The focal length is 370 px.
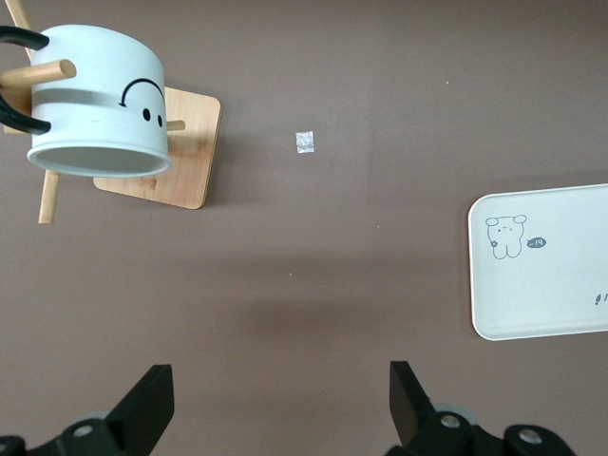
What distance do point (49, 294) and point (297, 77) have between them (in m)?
0.492

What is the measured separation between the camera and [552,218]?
21.03 inches

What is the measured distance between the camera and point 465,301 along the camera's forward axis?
0.551 metres

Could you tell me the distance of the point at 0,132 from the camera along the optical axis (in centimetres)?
52.8

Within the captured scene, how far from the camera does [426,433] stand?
0.328 ft

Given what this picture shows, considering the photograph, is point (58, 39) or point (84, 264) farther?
point (84, 264)

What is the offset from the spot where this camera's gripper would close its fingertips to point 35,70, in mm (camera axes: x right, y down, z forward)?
(-139, -151, 37)

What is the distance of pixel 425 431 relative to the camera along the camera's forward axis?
0.101m

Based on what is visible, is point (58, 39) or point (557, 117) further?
point (557, 117)

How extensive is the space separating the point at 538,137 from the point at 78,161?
0.569 m

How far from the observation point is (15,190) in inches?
21.15

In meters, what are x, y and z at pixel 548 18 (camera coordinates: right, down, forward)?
(0.334, -0.295, 0.505)

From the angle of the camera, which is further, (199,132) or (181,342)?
(181,342)

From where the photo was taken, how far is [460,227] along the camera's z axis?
53.9cm

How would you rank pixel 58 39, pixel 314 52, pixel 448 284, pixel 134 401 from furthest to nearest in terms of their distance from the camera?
pixel 448 284
pixel 314 52
pixel 58 39
pixel 134 401

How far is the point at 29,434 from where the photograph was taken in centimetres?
58.0

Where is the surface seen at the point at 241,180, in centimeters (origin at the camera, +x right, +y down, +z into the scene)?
(-9.4, -7.5, 53.3)

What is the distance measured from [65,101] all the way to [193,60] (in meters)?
0.322

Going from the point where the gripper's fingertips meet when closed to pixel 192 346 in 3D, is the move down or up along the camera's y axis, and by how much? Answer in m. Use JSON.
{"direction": "down", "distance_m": 0.113}

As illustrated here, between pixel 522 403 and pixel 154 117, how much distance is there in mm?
643

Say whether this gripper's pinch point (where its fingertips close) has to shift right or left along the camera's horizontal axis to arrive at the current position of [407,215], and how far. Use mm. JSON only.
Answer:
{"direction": "right", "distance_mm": 156}

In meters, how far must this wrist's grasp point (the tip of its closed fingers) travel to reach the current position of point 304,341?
0.409

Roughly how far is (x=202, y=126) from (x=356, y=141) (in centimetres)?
21.8

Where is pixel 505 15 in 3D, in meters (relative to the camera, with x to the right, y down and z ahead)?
(0.275, -0.300, 0.505)

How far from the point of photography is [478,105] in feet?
1.703

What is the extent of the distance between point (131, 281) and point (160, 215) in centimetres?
11.1

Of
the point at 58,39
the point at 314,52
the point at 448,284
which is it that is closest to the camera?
the point at 58,39
